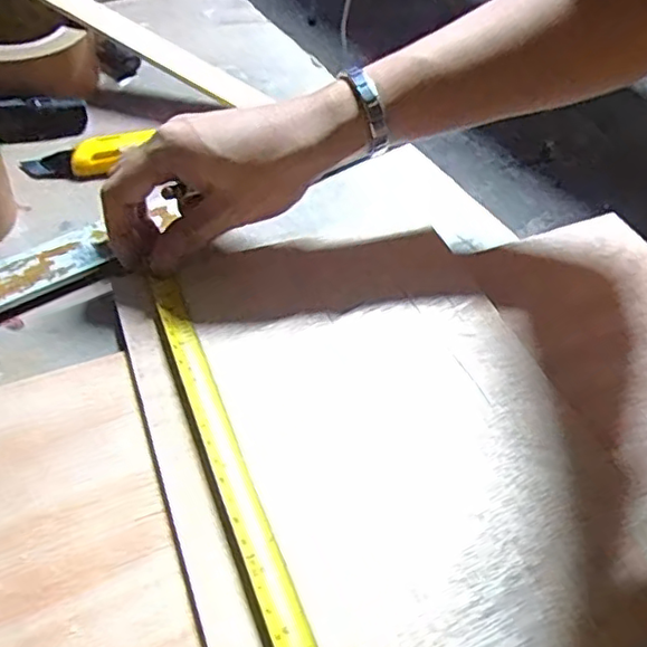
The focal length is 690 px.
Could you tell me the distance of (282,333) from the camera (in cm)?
37.4

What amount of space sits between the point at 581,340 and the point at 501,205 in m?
1.338

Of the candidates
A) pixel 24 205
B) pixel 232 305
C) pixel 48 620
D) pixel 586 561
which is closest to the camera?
pixel 48 620

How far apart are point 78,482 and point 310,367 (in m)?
0.124

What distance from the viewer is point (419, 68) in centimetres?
36.0

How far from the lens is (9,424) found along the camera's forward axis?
331mm

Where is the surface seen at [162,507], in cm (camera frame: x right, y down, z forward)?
(-7.1, 8.1, 30.9)

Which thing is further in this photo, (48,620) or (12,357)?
(12,357)

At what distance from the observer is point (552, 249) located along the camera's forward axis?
1.454 ft

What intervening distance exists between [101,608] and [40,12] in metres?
0.461

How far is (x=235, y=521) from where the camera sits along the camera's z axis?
296 millimetres

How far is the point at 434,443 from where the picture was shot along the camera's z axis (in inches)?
13.28

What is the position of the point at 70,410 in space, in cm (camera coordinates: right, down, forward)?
(-12.3, 4.2, 33.7)

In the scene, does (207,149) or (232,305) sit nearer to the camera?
(207,149)

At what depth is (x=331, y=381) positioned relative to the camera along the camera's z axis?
14.16 inches

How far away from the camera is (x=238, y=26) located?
0.627 metres

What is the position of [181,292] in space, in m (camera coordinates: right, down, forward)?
(-0.080, -0.018, 0.384)

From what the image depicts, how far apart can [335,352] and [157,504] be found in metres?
0.120

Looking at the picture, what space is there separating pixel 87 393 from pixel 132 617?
4.42 inches

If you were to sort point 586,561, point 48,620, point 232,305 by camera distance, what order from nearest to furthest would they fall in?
point 48,620 → point 586,561 → point 232,305

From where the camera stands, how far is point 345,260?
410mm

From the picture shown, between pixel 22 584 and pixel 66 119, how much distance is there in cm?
34.4
